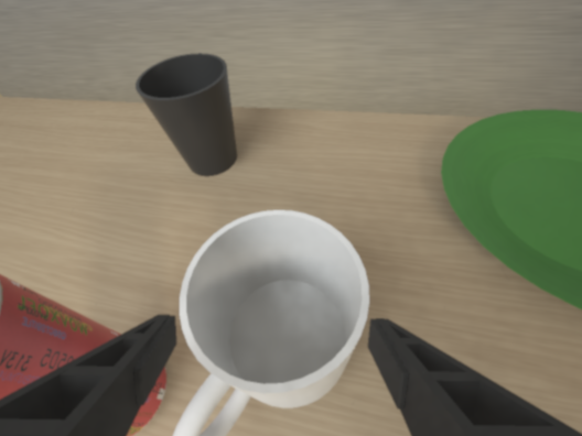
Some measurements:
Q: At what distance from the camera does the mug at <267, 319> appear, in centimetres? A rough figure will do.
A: ~20 cm
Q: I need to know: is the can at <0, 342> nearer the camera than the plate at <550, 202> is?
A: yes
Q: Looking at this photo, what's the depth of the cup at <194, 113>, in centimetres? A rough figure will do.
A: ~23 cm
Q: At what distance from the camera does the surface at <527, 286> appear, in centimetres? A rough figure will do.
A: ~21 cm
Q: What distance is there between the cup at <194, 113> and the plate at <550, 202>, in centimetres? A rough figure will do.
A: ~31 cm
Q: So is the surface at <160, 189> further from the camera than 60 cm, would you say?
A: no
